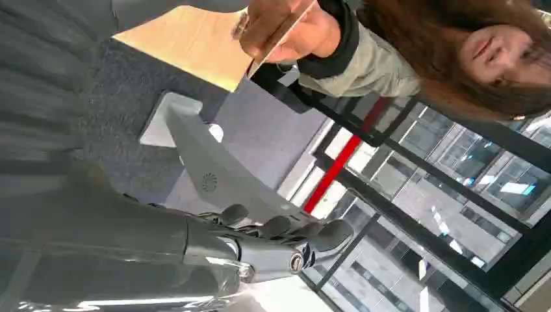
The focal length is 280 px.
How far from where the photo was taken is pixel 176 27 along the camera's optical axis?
18.48 inches

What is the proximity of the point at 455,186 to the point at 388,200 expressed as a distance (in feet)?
2.200

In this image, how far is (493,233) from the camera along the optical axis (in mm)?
2674

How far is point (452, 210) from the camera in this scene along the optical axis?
285.3 centimetres

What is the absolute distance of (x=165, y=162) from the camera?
1.780 m

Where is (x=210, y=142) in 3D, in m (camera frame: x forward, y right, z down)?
(1.451, -0.339, -0.079)

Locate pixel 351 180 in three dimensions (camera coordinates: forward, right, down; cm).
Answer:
(330.4, 88.2, 26.3)

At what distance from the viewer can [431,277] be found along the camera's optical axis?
9.863 ft

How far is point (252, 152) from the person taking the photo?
256.5cm

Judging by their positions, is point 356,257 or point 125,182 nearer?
point 125,182

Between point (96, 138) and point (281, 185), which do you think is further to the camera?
point (281, 185)

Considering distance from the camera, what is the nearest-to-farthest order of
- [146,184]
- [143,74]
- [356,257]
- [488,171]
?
1. [143,74]
2. [146,184]
3. [488,171]
4. [356,257]

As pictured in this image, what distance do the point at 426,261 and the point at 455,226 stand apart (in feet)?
1.667

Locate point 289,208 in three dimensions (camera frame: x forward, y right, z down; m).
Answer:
(1.248, 0.059, 0.223)

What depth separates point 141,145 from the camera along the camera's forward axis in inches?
61.00

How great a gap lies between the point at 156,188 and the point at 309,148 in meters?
2.073

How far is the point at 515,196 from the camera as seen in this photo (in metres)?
2.498

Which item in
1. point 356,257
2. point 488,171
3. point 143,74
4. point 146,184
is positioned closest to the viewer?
point 143,74

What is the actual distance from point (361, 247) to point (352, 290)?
1.740ft

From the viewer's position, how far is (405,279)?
3116 mm

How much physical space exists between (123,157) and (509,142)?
2.921 meters

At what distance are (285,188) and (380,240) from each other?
1.287m

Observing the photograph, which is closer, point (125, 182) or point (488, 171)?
point (125, 182)
